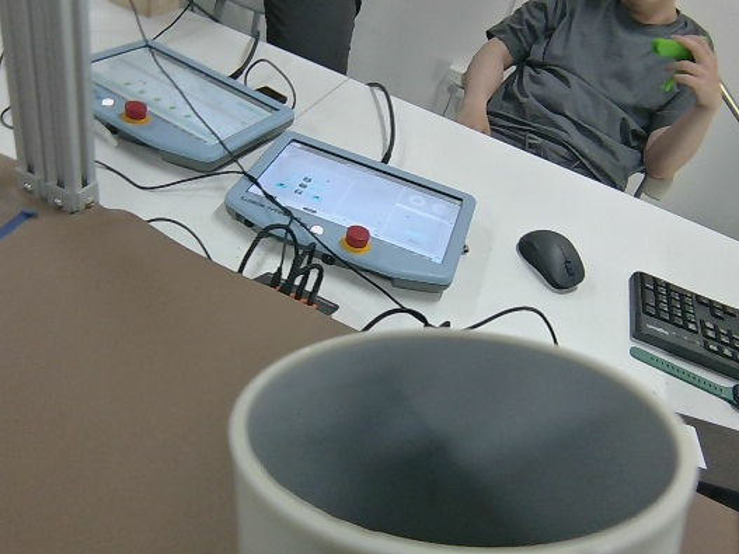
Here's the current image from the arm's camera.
> Which of these is closer to the viewer: the metal post at (45, 70) or the seated person at (607, 56)?
The metal post
> What depth does the camera see the cup at (459, 504) at in meters?
0.151 meters
> distance camera the spot at pixel (592, 105)
(in meters)
1.507 meters
> Taking depth into account, what's the distance between the cup at (459, 504) and the metal post at (45, 70) in meters?
0.500 meters
> How much farther into the scene does the spot at pixel (511, 191) lie than the spot at pixel (94, 483) in meters?
0.616 meters
> How far from the camera would you say the spot at pixel (649, 340) is in meters?
0.818 meters
> From the camera, how far is the spot at pixel (46, 418) in meters?
0.442 meters
> Which sits further from the lens, the spot at pixel (654, 188) or the spot at pixel (296, 375)?
The spot at pixel (654, 188)
